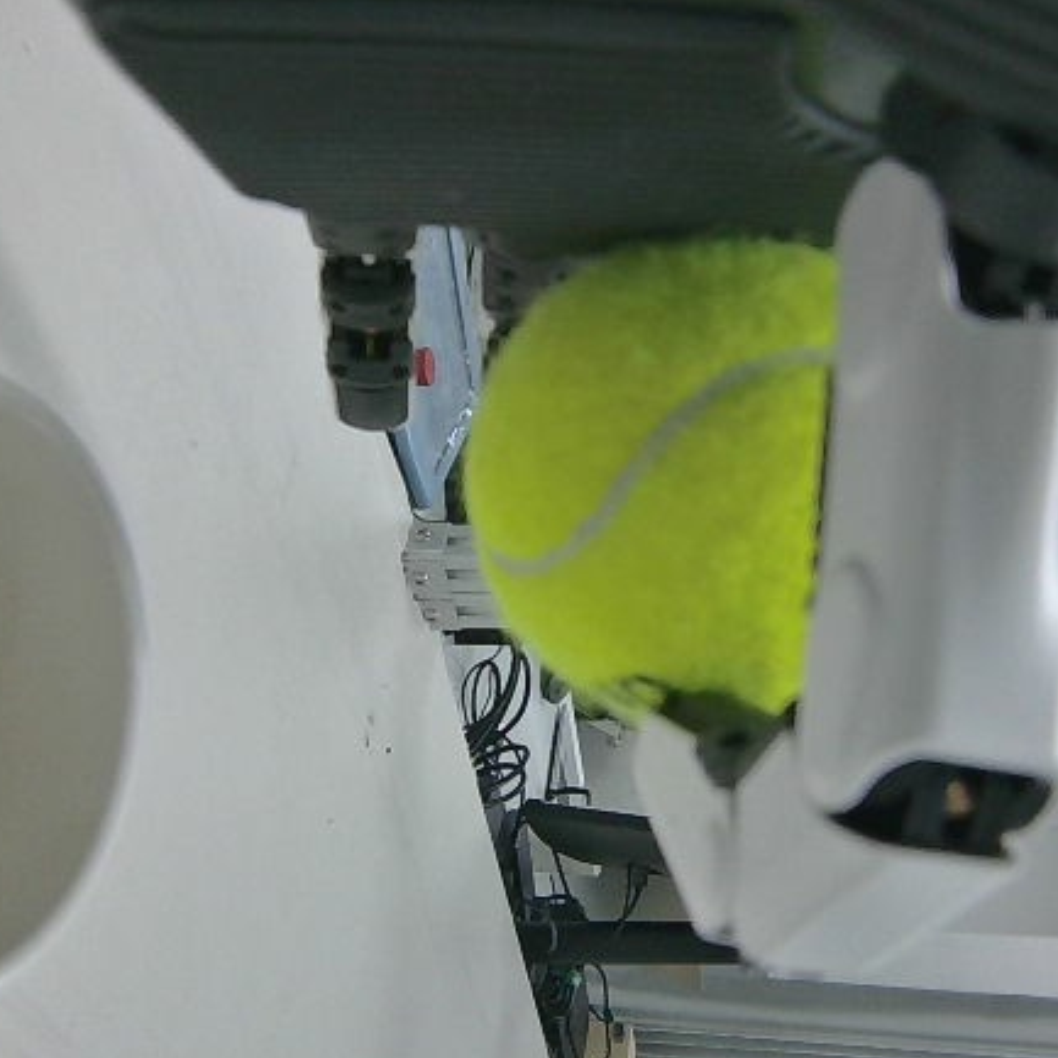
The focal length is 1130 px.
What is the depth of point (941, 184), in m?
0.06
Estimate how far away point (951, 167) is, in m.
0.06
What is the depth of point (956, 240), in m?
0.07
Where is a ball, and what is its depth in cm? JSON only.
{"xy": [660, 477], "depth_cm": 8.7}
